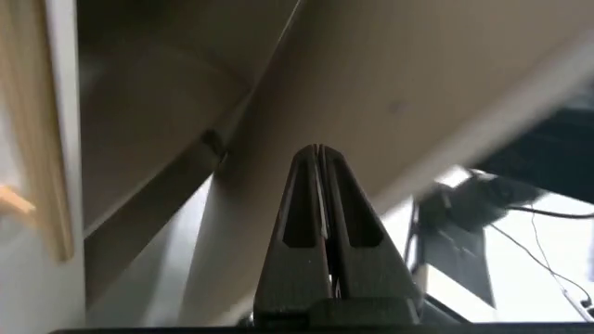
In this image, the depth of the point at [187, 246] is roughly 713 mm.
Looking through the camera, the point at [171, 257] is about 688 mm away.
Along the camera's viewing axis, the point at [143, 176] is 324 mm out.
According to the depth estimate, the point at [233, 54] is 530 mm from the camera.
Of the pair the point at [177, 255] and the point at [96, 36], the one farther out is the point at [177, 255].
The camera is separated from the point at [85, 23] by 432 mm.
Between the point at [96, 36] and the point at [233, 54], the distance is 203 mm.
